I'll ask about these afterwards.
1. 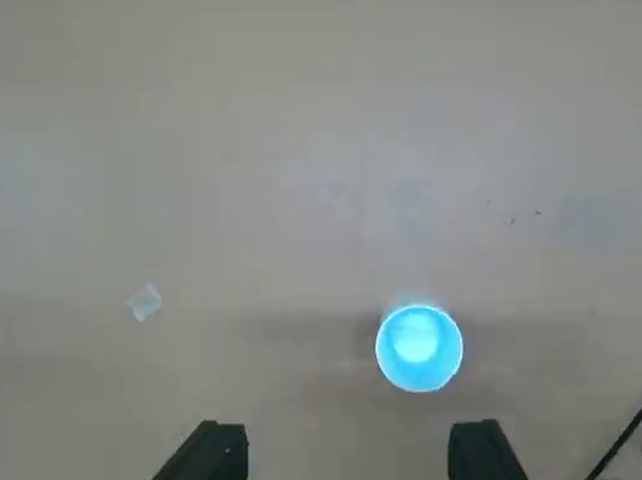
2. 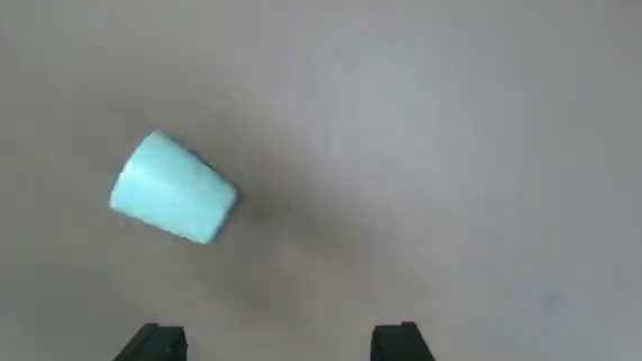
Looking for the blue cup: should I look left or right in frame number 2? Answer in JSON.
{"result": "left"}
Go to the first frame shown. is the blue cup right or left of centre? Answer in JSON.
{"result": "right"}
